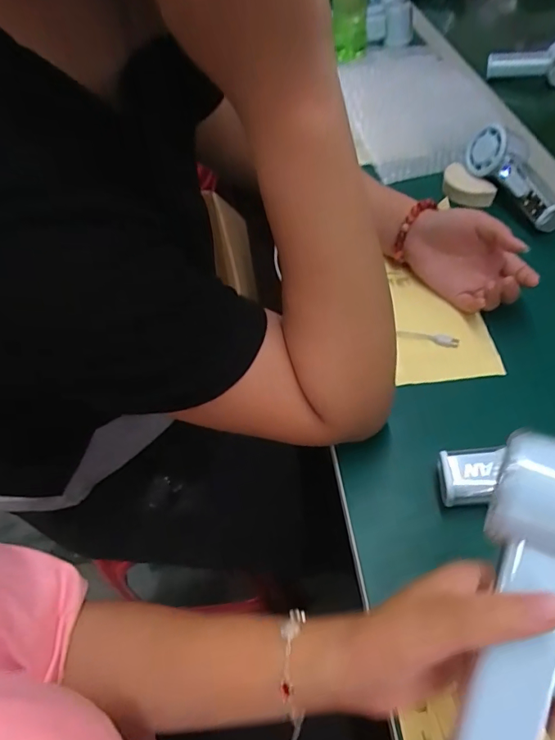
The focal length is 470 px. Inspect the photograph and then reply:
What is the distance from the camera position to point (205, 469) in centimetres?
52.9

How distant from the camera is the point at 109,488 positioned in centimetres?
50.9

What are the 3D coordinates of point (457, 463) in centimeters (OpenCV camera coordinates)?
(13.5, 7.2, 33.1)

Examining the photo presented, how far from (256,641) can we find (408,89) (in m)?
0.81

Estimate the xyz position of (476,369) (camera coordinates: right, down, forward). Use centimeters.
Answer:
(18.6, 0.2, 42.0)

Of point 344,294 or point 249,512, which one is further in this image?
point 249,512

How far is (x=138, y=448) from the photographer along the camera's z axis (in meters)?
0.51

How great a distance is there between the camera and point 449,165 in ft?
2.08

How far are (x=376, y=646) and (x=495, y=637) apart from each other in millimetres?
57

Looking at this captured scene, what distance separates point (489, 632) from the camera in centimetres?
17.6

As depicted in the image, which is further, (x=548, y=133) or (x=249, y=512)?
(x=548, y=133)

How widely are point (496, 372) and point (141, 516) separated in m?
0.41

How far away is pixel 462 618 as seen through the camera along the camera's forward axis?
0.18 meters

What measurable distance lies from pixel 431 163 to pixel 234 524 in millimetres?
540

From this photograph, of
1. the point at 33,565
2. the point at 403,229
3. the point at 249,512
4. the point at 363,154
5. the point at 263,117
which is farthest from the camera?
the point at 363,154

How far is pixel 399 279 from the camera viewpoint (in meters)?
0.51

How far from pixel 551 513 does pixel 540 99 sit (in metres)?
0.94

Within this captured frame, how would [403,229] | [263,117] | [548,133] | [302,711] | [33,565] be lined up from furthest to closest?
[548,133], [403,229], [33,565], [263,117], [302,711]

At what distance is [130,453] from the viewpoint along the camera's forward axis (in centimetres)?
51.2

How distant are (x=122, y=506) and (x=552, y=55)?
979 mm

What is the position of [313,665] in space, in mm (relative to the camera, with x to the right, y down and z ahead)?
(18, 150, 221)

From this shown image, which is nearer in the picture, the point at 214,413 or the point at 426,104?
the point at 214,413

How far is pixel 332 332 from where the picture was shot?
0.990 feet
